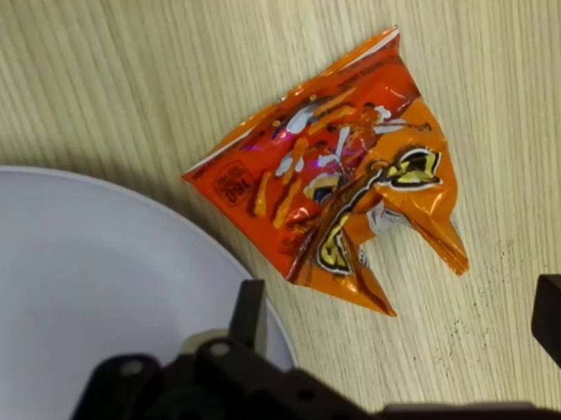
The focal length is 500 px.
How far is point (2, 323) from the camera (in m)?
0.24
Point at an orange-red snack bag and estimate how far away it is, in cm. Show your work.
Location: (331, 168)
Opposite edges: (265, 255), (444, 137)
Apparent size = sqrt((444 - 265)**2 + (255 - 137)**2) = 214 px
Real size ~ 9.1 cm
Distance = focal length * real size / apparent size = 500 * 9.1 / 214 = 21.3 cm
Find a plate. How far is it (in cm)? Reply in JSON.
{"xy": [39, 274], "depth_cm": 23.5}
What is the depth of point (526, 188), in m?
0.27
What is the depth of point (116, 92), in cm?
22.8
